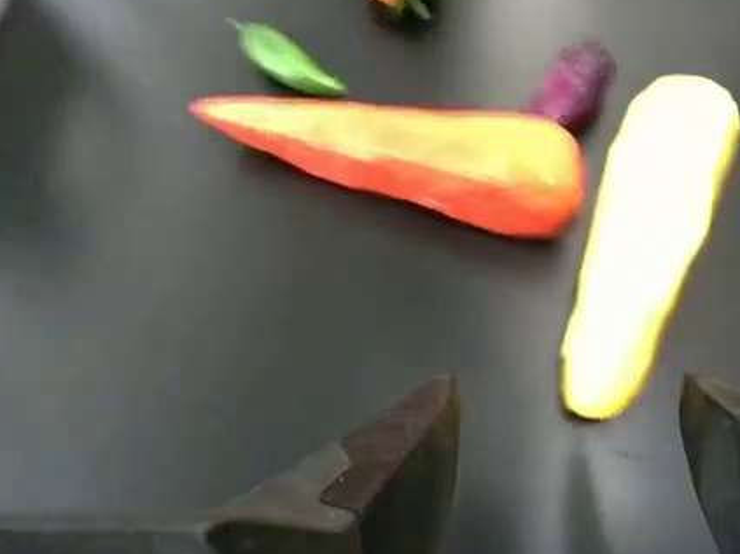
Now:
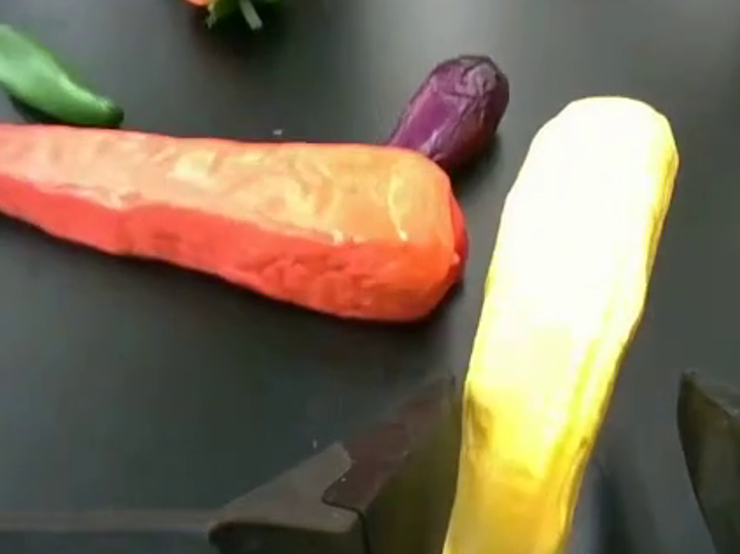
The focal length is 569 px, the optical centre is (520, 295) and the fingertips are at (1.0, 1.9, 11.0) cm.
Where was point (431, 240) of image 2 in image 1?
[562, 182]
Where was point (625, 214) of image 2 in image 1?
[695, 169]
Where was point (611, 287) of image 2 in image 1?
[682, 223]
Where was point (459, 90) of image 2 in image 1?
[578, 70]
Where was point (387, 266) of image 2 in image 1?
[531, 199]
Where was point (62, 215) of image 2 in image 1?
[321, 163]
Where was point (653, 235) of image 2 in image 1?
[718, 186]
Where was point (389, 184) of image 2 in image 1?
[534, 144]
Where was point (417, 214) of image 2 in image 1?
[552, 164]
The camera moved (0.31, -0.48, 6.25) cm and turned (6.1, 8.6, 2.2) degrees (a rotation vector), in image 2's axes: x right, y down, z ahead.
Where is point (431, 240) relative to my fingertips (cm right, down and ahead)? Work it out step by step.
Same point in image 1: (562, 182)
Lens distortion: small
Corrected for the turn = (562, 182) rotated by (-6.1, -8.6, -2.2) degrees = (473, 244)
Shift in x = 473 - 431 = 42 px
Pixels from centre = 473 - 520 = -47 px
Depth = (focal length * move right - pixels from centre * move ahead) / shift = (569 * 0.31 - (-47) * 6.25) / 42 = (176.39 - (-293.75)) / 42 = 470.14 / 42 = 11.2 cm
Right of the camera = (x - centre x) * depth / focal length = (431 - 520) * 11.2 / 569 = -1.8 cm
Down from the camera = (y - centre y) * depth / focal length = (240 - 295) * 11.2 / 569 = -1.1 cm
From the fingertips = (right, down, depth) - fingertips = (-1.8, -1.1, 11.2) - (1.0, 1.9, 11.0) = (-2.8, -3.0, 0.2) cm
If I closed now, would that point be between the fingertips? no
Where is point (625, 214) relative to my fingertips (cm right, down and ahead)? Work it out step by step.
Same point in image 1: (695, 169)
Lens distortion: small
Corrected for the turn = (695, 169) rotated by (-6.1, -8.6, -2.2) degrees = (599, 230)
Shift in x = 599 - 625 = -26 px
Pixels from centre = 599 - 520 = 79 px
Depth = (focal length * move right - pixels from centre * move ahead) / shift = (569 * 0.31 - 79 * 6.25) / (-26) = (176.39 - 493.75) / (-26) = -317.36 / (-26) = 12.2 cm
Right of the camera = (x - centre x) * depth / focal length = (625 - 520) * 12.2 / 569 = 2.3 cm
Down from the camera = (y - centre y) * depth / focal length = (214 - 295) * 12.2 / 569 = -1.7 cm
From the fingertips = (right, down, depth) - fingertips = (2.3, -1.7, 12.2) - (1.0, 1.9, 11.0) = (1.3, -3.6, 1.2) cm
If I closed now, would that point be between the fingertips? no
